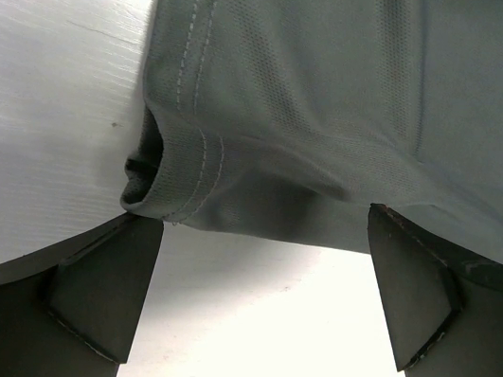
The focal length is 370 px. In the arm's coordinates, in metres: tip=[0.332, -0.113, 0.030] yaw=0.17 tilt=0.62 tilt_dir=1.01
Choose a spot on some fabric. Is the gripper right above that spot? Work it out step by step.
Fabric: pixel (332, 76)
Spot straight below the gripper: (246, 191)
Gap right in the picture ≈ 0.039 m
Gap up in the picture ≈ 0.048 m
Picture right, in the arm's axes = (cos(yaw), sin(yaw)) = (cos(0.17), sin(0.17)) = (0.986, 0.169)
Picture up, in the arm's axes = (-sin(yaw), cos(yaw)) = (-0.169, 0.986)
Move = gap right * picture right + gap up * picture up = 0.039 * (0.986, 0.169) + 0.048 * (-0.169, 0.986) = (0.030, 0.054) m
New position = tip + move = (0.332, -0.113) + (0.030, 0.054) = (0.362, -0.059) m
Length of the move = sqrt(0.030^2 + 0.054^2) = 0.062 m
Lined up (within 0.02 m)? 0.062 >= 0.02, so no
